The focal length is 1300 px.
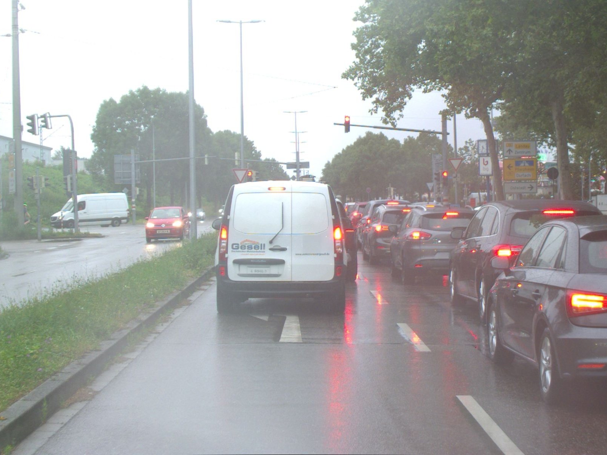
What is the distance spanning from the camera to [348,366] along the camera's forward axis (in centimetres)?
1715

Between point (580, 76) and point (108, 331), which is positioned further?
point (580, 76)

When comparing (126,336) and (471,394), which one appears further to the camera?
(126,336)

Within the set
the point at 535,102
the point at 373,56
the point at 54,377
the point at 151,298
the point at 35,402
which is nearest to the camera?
the point at 35,402

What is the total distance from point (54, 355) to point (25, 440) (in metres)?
2.38

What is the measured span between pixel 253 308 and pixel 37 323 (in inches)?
180

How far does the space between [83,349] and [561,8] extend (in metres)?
20.4

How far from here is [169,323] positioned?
627 inches

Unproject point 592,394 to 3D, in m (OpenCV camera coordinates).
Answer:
(2.04, 1.17, 9.19)

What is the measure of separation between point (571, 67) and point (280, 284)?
84.7ft

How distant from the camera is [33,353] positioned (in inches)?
398

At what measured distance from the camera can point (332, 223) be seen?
55.9 ft

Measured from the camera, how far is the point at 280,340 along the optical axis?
17.1 m

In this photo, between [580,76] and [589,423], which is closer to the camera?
[589,423]

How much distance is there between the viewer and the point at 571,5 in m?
33.9

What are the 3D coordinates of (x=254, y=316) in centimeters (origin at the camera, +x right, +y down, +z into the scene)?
(-64, 116, 1702)

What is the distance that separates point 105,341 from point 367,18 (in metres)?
49.9

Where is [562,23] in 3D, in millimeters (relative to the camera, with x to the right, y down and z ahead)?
(6702, -5265, 33735)

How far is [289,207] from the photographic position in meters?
17.0

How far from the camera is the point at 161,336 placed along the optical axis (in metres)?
14.6

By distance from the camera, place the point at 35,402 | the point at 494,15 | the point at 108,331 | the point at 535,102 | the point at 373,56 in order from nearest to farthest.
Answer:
the point at 35,402 → the point at 108,331 → the point at 494,15 → the point at 535,102 → the point at 373,56

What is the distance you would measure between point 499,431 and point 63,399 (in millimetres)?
3095

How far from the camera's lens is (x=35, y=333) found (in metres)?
12.6
